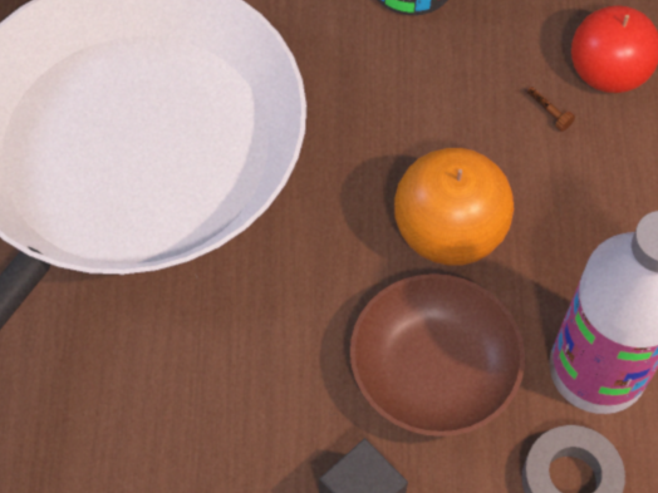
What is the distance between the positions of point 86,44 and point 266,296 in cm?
24.1

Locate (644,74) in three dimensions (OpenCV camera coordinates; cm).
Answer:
(21.8, -11.9, 89.3)

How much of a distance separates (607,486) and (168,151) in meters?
0.369

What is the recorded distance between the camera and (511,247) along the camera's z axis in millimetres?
870

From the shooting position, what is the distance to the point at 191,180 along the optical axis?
0.889m

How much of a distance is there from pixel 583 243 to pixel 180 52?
31.9cm

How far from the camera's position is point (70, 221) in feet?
2.866

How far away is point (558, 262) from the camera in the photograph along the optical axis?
865 millimetres

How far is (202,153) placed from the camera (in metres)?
0.898

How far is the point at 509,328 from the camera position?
32.27 inches

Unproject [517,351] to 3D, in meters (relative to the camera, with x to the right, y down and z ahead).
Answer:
(0.118, 0.066, 0.811)

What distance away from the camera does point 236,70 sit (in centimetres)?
93.0

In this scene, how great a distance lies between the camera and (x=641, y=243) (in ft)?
2.187

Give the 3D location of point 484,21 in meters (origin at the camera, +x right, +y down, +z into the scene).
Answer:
(0.115, -0.166, 0.955)

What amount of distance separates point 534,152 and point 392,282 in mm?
143

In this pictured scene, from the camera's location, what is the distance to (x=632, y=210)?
2.899ft
